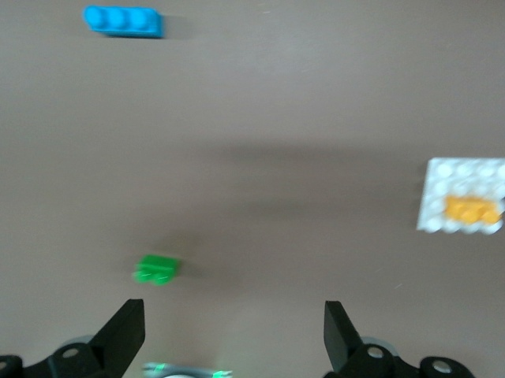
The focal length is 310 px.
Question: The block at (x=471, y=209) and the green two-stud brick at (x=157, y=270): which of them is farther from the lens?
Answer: green two-stud brick

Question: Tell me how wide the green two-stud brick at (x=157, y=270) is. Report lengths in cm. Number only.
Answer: 7.6

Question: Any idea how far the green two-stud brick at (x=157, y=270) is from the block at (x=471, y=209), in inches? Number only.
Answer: 21.3

